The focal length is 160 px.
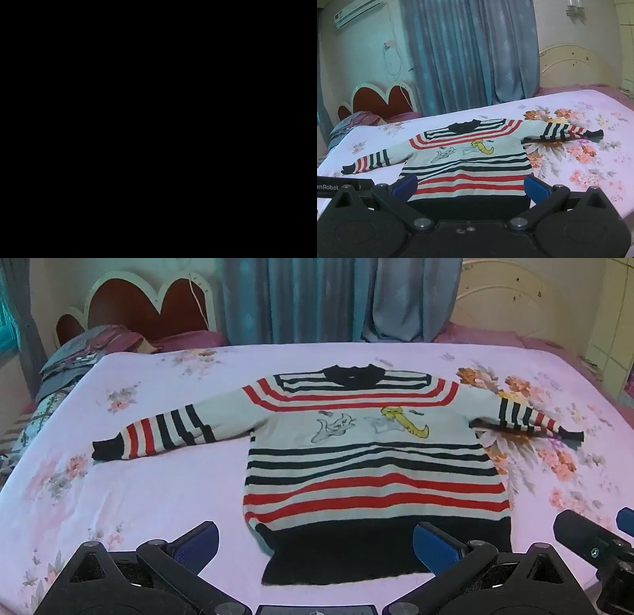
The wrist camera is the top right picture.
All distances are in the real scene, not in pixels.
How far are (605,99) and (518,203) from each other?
0.871m

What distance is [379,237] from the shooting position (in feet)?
0.132

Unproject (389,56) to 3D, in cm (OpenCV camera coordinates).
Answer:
(-105.9, -90.9, 168.6)

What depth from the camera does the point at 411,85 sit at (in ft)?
6.052

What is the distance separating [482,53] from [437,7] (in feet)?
2.531

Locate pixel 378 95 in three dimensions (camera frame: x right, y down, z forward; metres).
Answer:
(-1.247, -0.447, 1.832)

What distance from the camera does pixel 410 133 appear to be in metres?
0.791

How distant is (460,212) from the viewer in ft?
1.112

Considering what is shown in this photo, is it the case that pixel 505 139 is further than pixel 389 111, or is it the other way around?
pixel 389 111

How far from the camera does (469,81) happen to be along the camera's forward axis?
1.810 m

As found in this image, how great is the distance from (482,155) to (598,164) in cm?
37.6

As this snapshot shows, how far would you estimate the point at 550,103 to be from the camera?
83.5 cm

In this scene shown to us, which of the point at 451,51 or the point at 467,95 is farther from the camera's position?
the point at 467,95

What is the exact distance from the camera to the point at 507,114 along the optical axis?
2.656 ft

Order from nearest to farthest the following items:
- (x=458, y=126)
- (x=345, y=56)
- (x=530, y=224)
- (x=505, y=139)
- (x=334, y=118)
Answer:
(x=530, y=224), (x=505, y=139), (x=458, y=126), (x=345, y=56), (x=334, y=118)

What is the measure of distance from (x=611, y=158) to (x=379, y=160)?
85.9 cm

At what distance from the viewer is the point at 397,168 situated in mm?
532

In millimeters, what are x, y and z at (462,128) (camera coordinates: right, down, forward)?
(-58, -4, 740)

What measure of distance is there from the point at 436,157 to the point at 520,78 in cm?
149.7

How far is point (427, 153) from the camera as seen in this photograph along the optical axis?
1.942 feet

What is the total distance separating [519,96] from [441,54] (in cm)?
99.3

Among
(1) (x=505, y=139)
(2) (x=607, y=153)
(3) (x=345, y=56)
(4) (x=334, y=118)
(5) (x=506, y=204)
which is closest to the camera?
(5) (x=506, y=204)

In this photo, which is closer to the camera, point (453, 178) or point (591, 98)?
point (453, 178)
